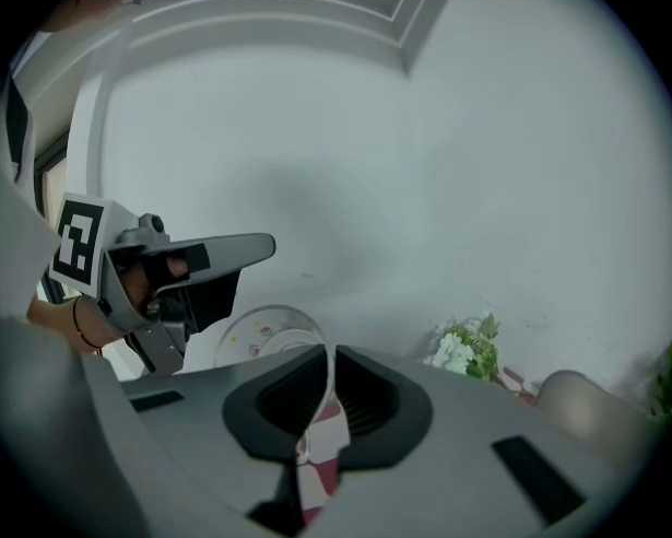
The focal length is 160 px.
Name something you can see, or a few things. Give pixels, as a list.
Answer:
- basket (578, 397)
- cup (263, 331)

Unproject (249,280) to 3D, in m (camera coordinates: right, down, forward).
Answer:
(-0.212, 0.029, 0.377)

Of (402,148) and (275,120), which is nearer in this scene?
(275,120)

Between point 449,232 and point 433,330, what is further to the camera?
point 433,330

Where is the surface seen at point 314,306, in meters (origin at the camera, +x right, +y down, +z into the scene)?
(-0.061, 0.106, 0.455)

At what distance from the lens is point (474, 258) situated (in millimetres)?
351

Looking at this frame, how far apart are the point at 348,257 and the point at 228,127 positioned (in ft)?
1.451

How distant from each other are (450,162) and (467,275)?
0.306 meters

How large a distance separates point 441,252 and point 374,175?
29.8 centimetres

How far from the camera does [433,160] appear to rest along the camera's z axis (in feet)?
1.286

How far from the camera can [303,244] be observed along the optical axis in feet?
1.316

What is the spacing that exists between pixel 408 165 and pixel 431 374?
539mm

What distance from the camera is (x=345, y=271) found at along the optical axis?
0.462 metres

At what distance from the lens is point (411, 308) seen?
23.06 inches

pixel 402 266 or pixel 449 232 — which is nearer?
pixel 449 232

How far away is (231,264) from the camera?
11.3 centimetres

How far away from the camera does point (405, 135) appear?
39.4 cm

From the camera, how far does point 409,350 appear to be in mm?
591
